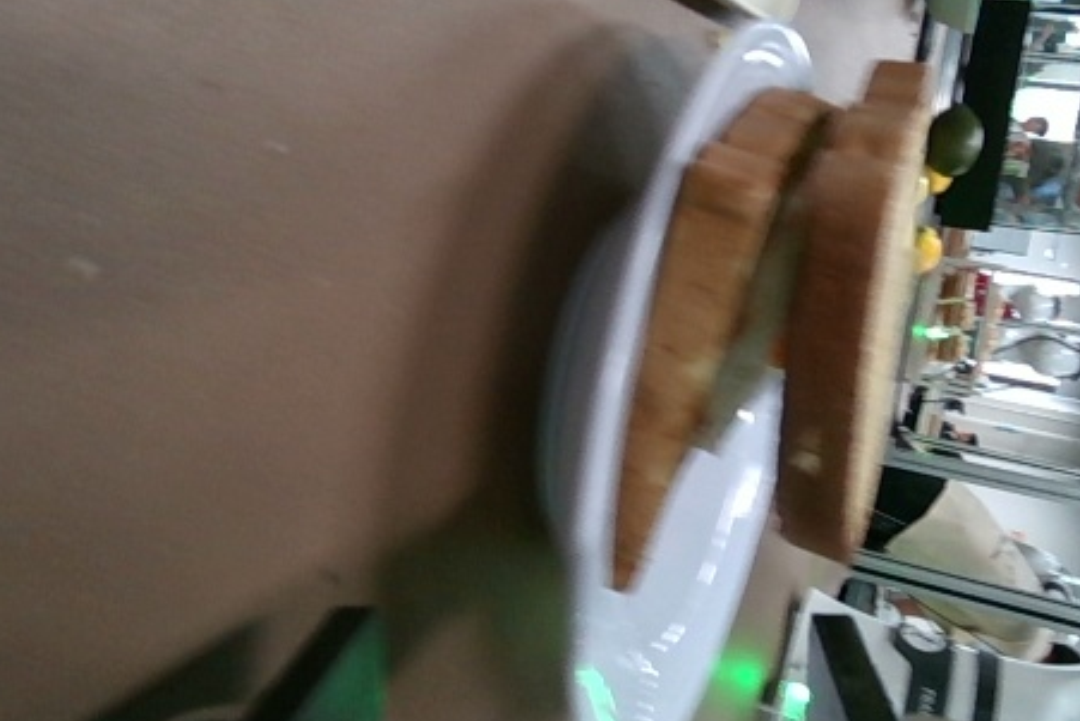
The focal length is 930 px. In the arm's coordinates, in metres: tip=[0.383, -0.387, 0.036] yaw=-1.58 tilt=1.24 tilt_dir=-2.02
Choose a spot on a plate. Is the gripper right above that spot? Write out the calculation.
Plate: pixel (647, 645)
Spot straight below the gripper: (383, 613)
Error right in the image ≈ 0.080 m
Error up in the image ≈ -0.082 m
Image right, in the arm's axes = (cos(yaw), sin(yaw)) = (cos(-1.58), sin(-1.58)) = (-0.009, -1.000)
Image up, in the arm's axes = (-sin(yaw), cos(yaw)) = (1.000, -0.009)
Move = error right · image right + error up · image up = 0.080 · (-0.009, -1.000) + (-0.082) · (1.000, -0.009) = (-0.083, -0.079) m
Target = tip + move = (0.383, -0.387) + (-0.083, -0.079) = (0.300, -0.466) m
Length of the move = √((-0.083)² + (-0.079)²) = 0.115 m
Lined up (within 0.02 m)? 0.115 ≥ 0.02, so no
